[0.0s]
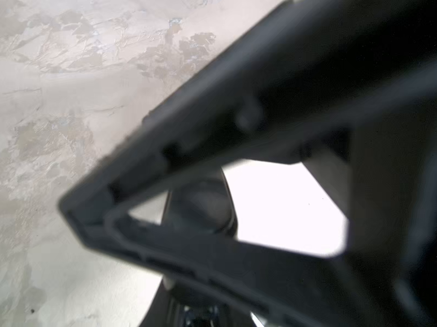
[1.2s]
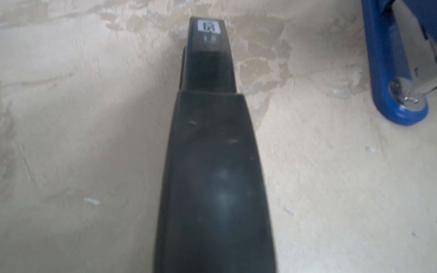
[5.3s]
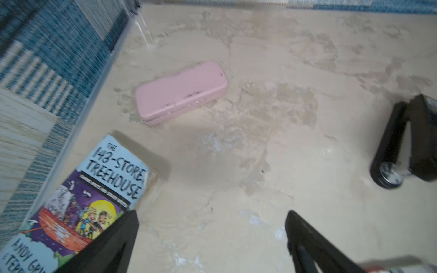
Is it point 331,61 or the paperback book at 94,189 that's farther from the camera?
Point 331,61.
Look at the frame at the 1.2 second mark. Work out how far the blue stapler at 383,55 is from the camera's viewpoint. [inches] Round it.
7 inches.
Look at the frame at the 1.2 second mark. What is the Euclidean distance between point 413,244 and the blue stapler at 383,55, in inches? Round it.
5 inches.
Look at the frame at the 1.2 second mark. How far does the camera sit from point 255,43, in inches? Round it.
7 inches.
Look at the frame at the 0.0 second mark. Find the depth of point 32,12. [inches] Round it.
8 inches.
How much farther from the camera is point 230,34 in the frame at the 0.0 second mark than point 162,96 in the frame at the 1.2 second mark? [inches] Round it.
6 inches.
